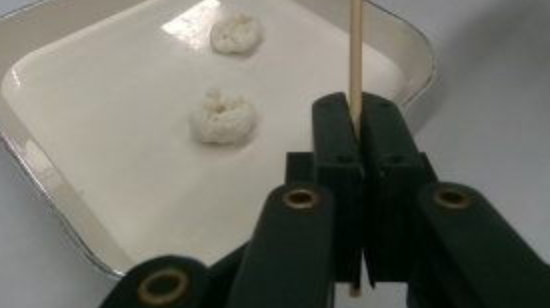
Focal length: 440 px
I need to know whether the white puff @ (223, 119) is too wide for fingers that open to 2 inches. Is it? Write 1 for yes and 0 for no.
=> 0
Which side is the white tray @ (87, 71) on compared to the white puff in the image, right or left?
=> left
On screen, is the white puff positioned down or up compared with the white tray @ (87, 71)?
=> down
